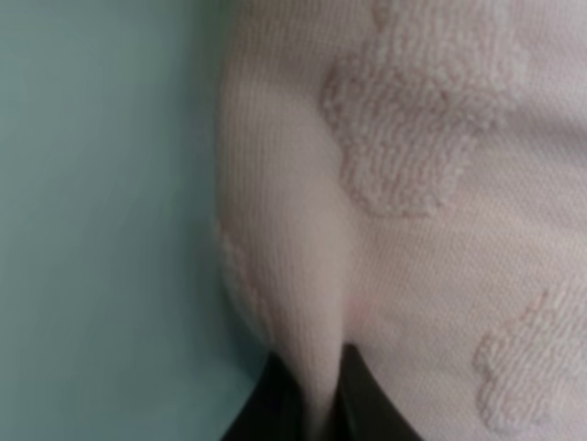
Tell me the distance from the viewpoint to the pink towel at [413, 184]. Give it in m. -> 0.102 meters or so.
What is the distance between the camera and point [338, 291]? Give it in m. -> 0.106 meters, roughly.
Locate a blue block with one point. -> I can't find the blue block in this picture.
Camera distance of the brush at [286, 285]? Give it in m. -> I don't see a brush.
